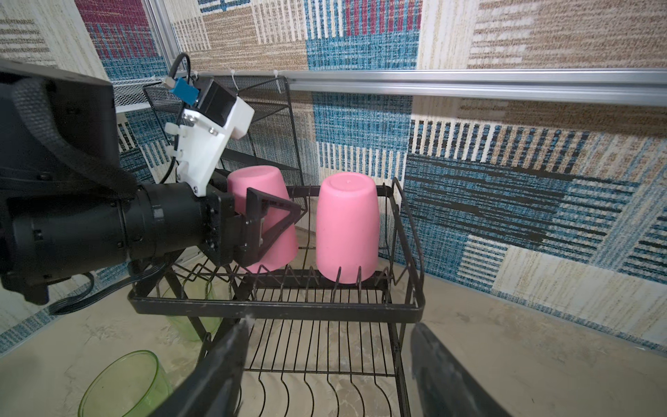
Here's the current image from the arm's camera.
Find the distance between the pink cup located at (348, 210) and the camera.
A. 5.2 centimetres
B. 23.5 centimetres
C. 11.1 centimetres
B
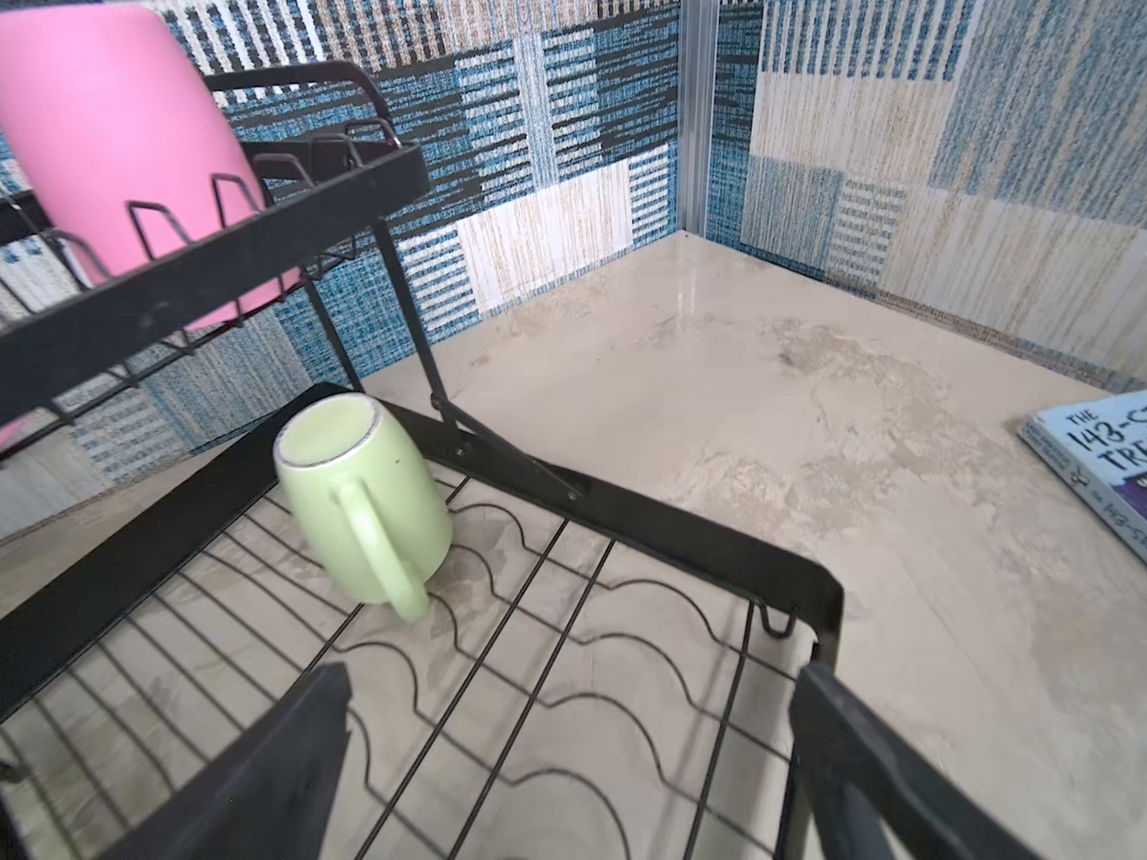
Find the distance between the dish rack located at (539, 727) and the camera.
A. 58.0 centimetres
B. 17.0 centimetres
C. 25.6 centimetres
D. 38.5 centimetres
C
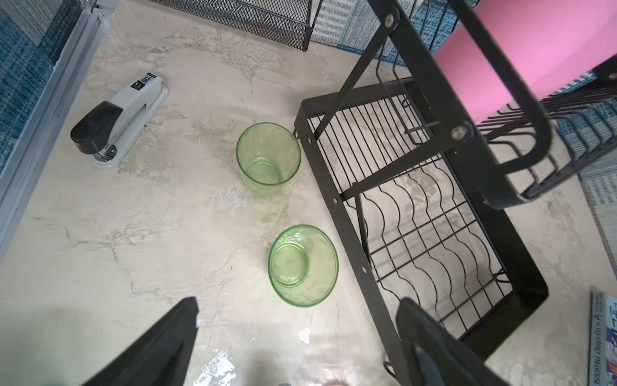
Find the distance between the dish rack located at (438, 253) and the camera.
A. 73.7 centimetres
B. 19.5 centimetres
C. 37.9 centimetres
C
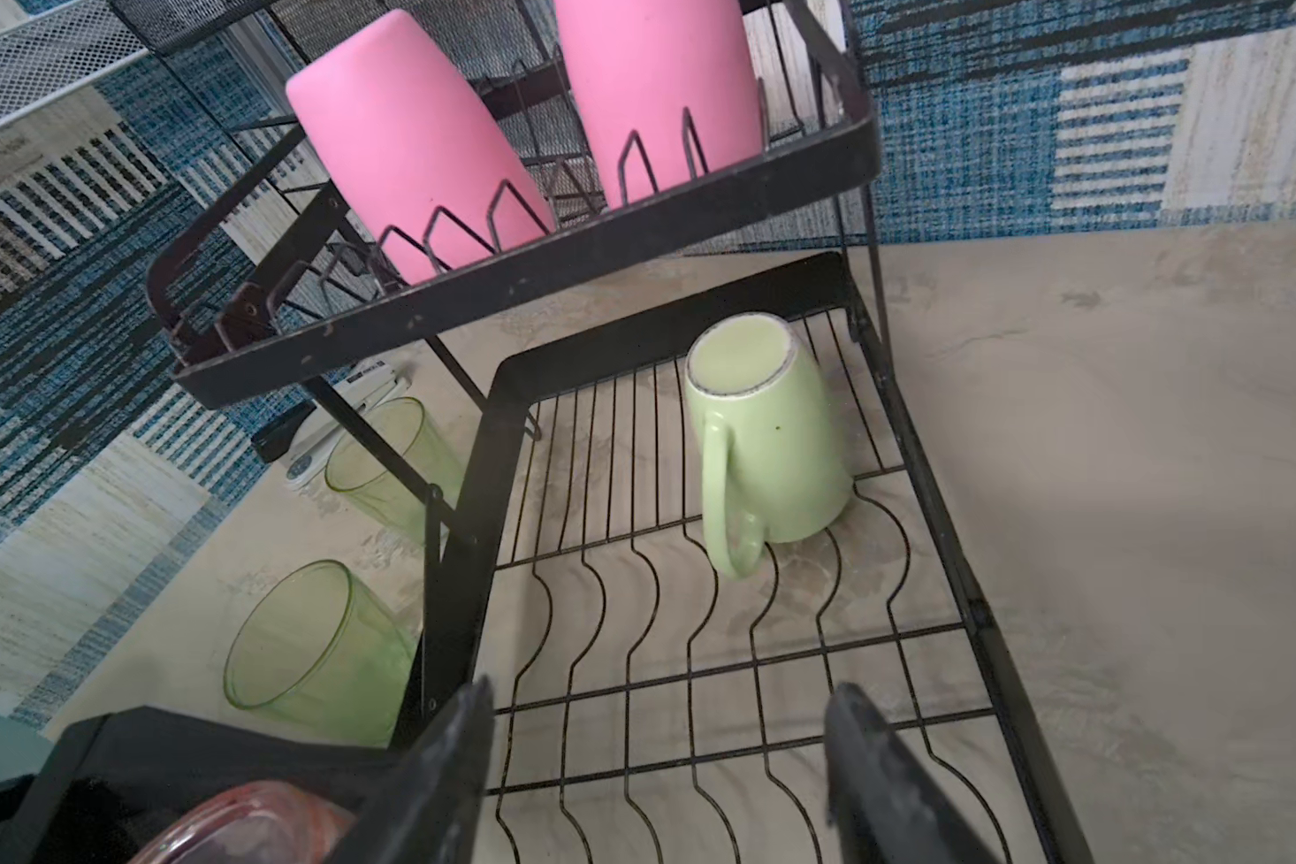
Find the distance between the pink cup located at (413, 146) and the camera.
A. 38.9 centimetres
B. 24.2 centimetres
B
